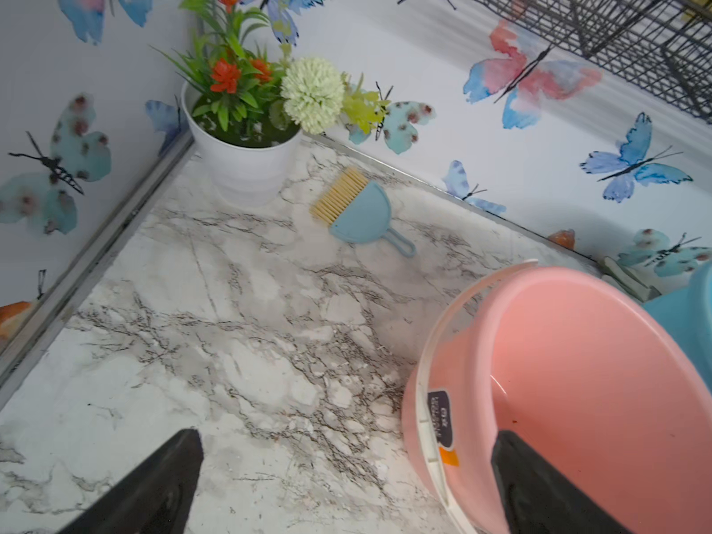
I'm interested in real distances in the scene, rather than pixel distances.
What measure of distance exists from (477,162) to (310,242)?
0.981ft

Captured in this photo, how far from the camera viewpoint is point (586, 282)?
25.9cm

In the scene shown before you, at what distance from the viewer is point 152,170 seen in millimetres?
412

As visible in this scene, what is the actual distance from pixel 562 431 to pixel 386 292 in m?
0.240

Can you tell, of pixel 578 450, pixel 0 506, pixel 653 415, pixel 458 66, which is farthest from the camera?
pixel 458 66

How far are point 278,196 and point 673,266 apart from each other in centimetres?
69.4

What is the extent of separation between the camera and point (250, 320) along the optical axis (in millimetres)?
337

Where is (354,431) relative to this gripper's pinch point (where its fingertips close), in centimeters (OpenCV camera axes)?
(0.2, 11.5, 22.6)

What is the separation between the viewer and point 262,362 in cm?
32.2

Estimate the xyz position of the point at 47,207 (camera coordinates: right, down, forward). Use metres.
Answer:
(-0.326, -0.059, 0.302)

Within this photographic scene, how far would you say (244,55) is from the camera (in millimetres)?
269

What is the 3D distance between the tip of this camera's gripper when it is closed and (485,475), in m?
0.125

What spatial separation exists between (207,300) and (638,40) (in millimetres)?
526

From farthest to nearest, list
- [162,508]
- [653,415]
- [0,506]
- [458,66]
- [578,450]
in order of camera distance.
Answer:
[458,66], [578,450], [653,415], [0,506], [162,508]

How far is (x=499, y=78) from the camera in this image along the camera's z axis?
0.397 metres

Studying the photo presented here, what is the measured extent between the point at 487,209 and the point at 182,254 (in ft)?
1.638

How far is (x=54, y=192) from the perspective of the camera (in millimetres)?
305

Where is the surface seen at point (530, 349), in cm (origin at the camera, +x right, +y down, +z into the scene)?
(18.6, 8.3, 33.0)

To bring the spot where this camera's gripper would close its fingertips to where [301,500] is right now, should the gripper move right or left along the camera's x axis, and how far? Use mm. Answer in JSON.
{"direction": "left", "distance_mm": 48}

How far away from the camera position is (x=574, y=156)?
1.493 feet

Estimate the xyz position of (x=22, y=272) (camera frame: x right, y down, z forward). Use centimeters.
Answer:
(-34.7, 0.5, 29.5)

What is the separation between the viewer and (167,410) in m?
0.278

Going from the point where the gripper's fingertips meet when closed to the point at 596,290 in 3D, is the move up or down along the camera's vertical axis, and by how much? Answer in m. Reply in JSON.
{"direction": "up", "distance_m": 0.033}

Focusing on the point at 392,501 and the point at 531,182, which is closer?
the point at 392,501

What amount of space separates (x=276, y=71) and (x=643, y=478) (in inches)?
18.82

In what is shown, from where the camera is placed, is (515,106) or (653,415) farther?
(515,106)

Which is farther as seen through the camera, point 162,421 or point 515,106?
point 515,106
